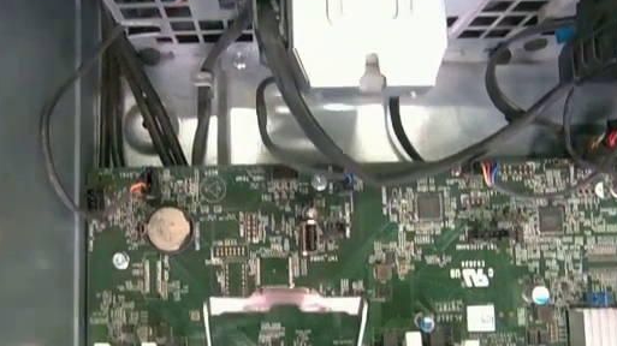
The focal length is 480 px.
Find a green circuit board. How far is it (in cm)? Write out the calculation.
Pixel: (243, 276)
Edge pixels: (88, 318), (568, 329)
Span in pixels = sqrt((568 - 88)^2 + (329 - 318)^2) = 480 px
Physical span ≈ 22.5 cm
Distance from the camera = focal length * physical span / span in pixels = 480 * 22.5 / 480 = 22.5 cm
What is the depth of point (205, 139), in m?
0.242
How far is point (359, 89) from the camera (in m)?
0.149
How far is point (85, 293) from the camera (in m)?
0.225
